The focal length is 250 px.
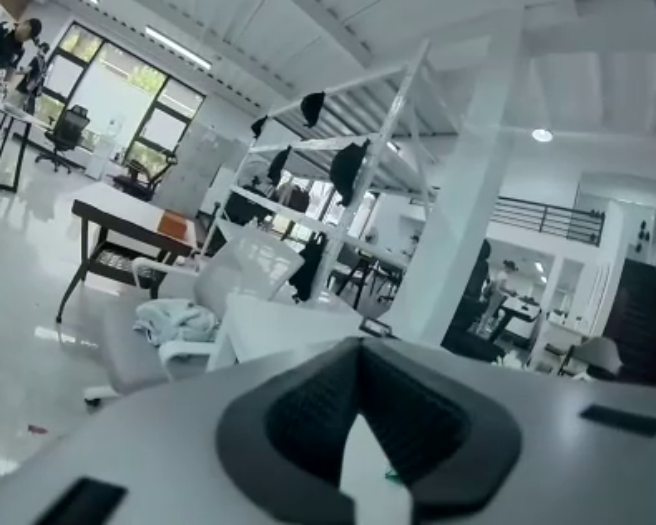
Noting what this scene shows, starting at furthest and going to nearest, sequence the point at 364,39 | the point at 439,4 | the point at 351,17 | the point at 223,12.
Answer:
1. the point at 223,12
2. the point at 364,39
3. the point at 351,17
4. the point at 439,4

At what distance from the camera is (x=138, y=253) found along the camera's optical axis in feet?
4.888

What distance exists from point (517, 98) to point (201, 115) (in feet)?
16.085

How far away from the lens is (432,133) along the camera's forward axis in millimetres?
1382

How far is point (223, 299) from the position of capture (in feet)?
3.167

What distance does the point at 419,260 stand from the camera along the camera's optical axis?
1.137 meters

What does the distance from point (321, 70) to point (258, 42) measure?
0.953m

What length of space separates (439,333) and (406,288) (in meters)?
0.276

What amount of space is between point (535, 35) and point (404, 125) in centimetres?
106.2

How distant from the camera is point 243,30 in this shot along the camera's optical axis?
2317 mm

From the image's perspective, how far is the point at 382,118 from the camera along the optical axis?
147.7cm

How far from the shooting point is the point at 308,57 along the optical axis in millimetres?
2487

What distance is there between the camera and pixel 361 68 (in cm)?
209.2

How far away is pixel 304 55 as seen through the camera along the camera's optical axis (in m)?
2.468

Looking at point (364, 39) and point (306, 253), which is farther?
point (364, 39)

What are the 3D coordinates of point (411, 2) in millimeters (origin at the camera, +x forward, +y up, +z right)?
(1226, 1973, 603)

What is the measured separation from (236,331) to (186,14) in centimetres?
419.6

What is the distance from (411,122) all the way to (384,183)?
2.014 ft

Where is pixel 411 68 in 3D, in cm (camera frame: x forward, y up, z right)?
(83.7, 82.4, 34.8)

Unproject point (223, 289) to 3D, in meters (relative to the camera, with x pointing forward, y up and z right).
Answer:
(0.975, -0.115, -0.411)

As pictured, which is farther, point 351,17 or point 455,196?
point 351,17

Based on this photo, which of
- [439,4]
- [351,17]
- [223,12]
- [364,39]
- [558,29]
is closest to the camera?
[558,29]

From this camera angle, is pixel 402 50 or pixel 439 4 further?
pixel 402 50
